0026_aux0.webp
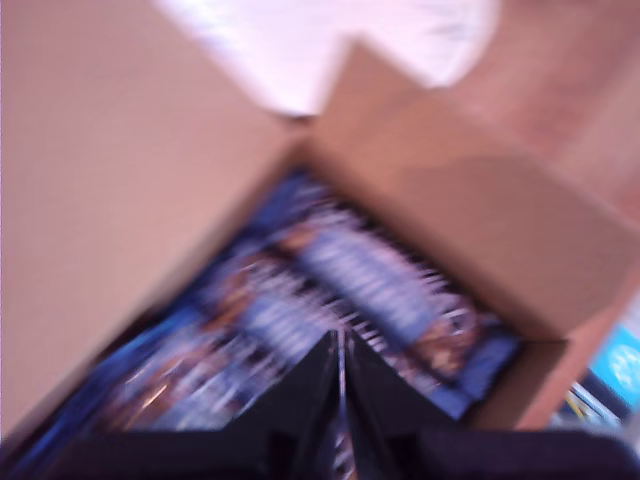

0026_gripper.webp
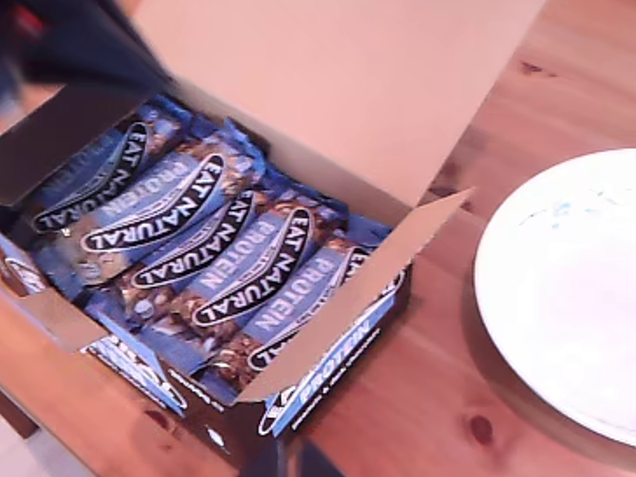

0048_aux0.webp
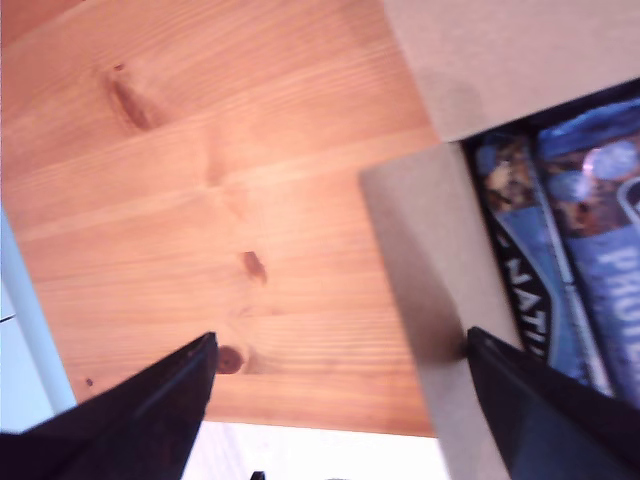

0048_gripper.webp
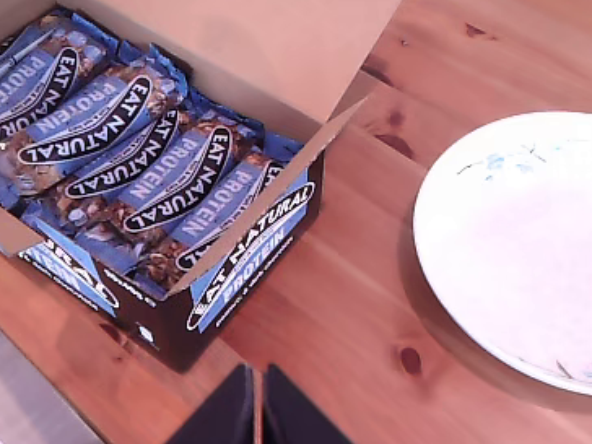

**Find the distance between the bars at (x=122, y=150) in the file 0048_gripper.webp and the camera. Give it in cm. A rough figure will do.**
~43 centimeters

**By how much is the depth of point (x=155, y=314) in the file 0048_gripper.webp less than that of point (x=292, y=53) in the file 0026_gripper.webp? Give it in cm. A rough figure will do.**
10 centimeters

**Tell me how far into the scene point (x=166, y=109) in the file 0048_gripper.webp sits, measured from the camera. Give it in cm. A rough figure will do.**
~46 centimeters

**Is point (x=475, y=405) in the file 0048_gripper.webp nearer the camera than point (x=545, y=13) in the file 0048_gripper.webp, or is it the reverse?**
Point (x=475, y=405) in the file 0048_gripper.webp

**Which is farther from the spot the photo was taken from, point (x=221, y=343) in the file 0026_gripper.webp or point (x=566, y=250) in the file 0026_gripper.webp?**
Point (x=566, y=250) in the file 0026_gripper.webp

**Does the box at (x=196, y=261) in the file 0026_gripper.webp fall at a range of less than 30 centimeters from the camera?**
No

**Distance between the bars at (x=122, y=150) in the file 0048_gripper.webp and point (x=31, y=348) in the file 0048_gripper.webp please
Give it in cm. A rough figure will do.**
~13 centimeters

